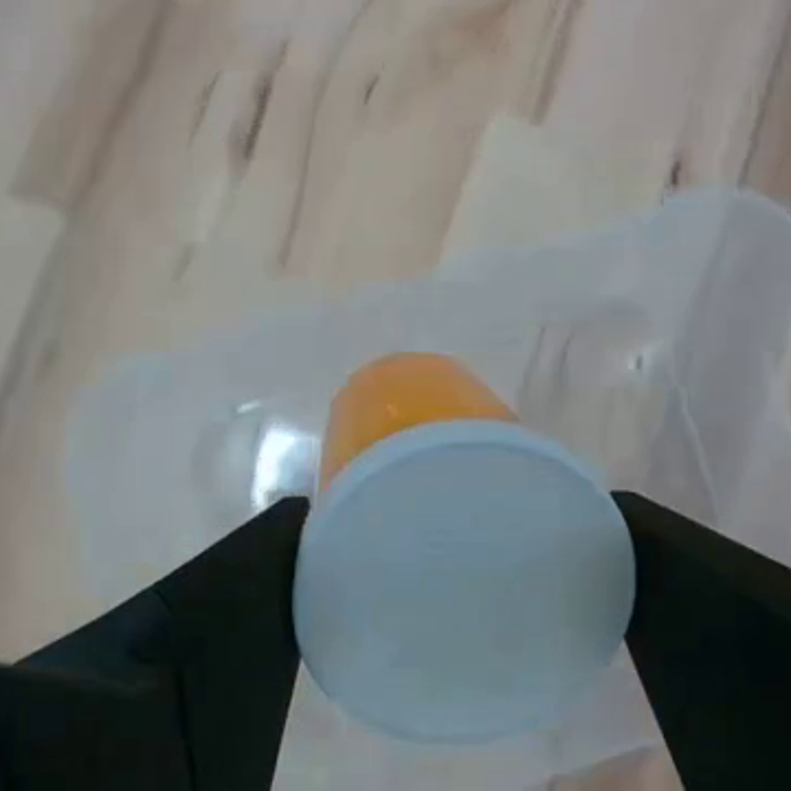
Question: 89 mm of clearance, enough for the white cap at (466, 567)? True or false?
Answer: true

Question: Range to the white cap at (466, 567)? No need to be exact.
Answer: The white cap at (466, 567) has a depth from the camera of 9 cm.

